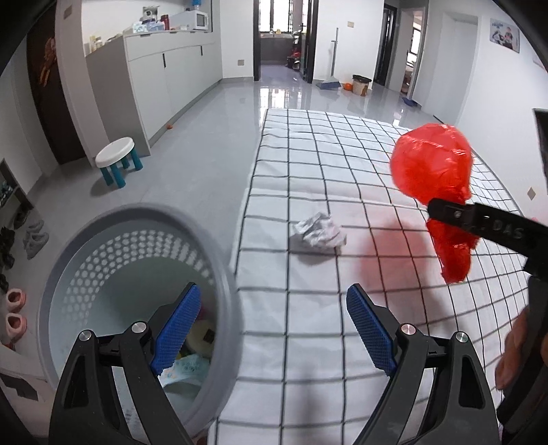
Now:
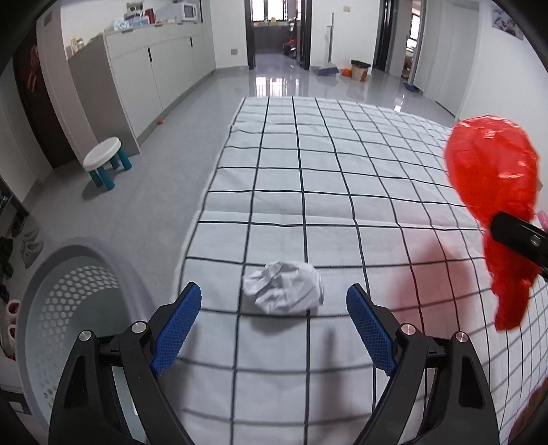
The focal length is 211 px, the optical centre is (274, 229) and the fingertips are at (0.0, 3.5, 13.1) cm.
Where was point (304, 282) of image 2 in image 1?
[334, 227]
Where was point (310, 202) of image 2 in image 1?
[329, 186]
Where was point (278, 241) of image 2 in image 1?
[311, 208]
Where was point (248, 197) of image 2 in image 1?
[285, 180]
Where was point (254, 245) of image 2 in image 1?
[294, 210]
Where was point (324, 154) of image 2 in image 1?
[336, 155]
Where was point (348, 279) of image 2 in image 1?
[359, 235]
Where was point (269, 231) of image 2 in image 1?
[303, 202]
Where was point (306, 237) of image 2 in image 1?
[329, 207]
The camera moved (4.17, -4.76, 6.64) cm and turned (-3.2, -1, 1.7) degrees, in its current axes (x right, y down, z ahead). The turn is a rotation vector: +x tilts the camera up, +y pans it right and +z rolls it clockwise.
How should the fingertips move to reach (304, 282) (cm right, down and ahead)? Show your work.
Match in image 1: (334, 227)
Lens distortion: small
With the camera's turn undone = (334, 227) rotated by (3.2, 1, -1.7) degrees = (338, 213)
Shift in y = 213 - 282 = -69 px
Pixels from centre = 213 - 229 = -16 px
Depth = (focal length × move down - pixels from centre × move ahead) / shift = (211 × (-4.76) - (-16) × 6.64) / (-69) = (-1004.36 - (-106.24)) / (-69) = -898.12 / (-69) = 13.0 cm
Right of the camera = (x - centre x) × depth / focal length = (304 - 274) × 13.0 / 211 = 1.8 cm
Down from the camera = (y - centre y) × depth / focal length = (282 - 229) × 13.0 / 211 = 3.3 cm
From the fingertips = (right, down, depth) - fingertips = (1.8, 3.3, 13.0) - (0.0, 3.5, 13.1) = (1.8, -0.2, -0.1) cm
Between the fingers? yes
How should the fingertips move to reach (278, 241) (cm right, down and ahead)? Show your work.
Match in image 1: (311, 208)
Lens distortion: small
With the camera's turn undone = (311, 208) rotated by (3.2, 1, -1.7) degrees = (314, 195)
Shift in y = 195 - 241 = -46 px
Pixels from centre = 195 - 229 = -34 px
Depth = (focal length × move down - pixels from centre × move ahead) / shift = (211 × (-4.76) - (-34) × 6.64) / (-46) = (-1004.36 - (-225.76)) / (-46) = -778.6 / (-46) = 16.9 cm
Right of the camera = (x - centre x) × depth / focal length = (278 - 274) × 16.9 / 211 = 0.3 cm
Down from the camera = (y - centre y) × depth / focal length = (241 - 229) × 16.9 / 211 = 1.0 cm
From the fingertips = (right, down, depth) - fingertips = (0.3, 1.0, 16.9) - (0.0, 3.5, 13.1) = (0.3, -2.5, 3.8) cm
Between the fingers? no
